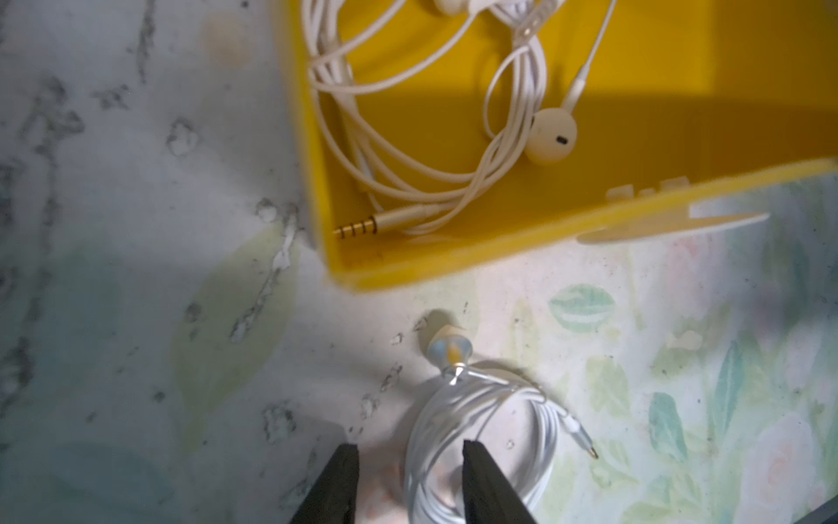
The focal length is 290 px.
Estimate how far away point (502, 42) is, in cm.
9.6
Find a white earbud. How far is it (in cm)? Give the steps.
Pixel: (551, 140)
Endpoints: (530, 130), (575, 144)
Apparent span = √((575 − 530)² + (144 − 130)²) = 47 px
Real span ≈ 1.4 cm
Depth = focal length × real span ÷ apparent span = 290 × 1.4 ÷ 47 = 8.6 cm
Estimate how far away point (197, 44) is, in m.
0.074
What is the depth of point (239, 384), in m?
0.084
